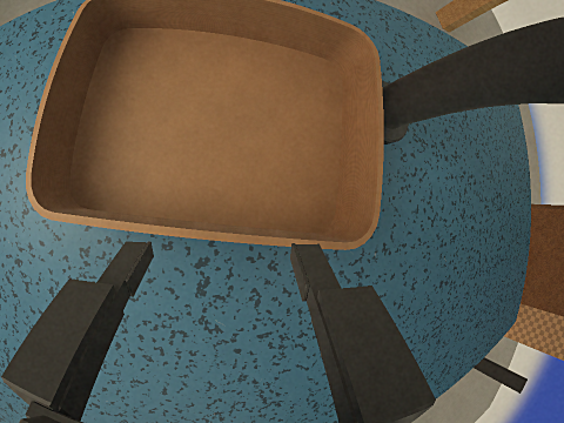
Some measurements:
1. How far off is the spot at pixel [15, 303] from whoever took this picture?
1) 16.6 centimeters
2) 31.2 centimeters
1
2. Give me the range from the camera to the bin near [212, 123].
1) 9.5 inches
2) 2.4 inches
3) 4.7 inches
1
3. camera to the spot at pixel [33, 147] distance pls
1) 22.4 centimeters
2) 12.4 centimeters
2
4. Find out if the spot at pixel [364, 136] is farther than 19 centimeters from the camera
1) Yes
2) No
1
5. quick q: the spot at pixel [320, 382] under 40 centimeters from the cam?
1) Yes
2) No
1
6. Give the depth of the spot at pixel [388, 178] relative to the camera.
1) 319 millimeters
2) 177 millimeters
1
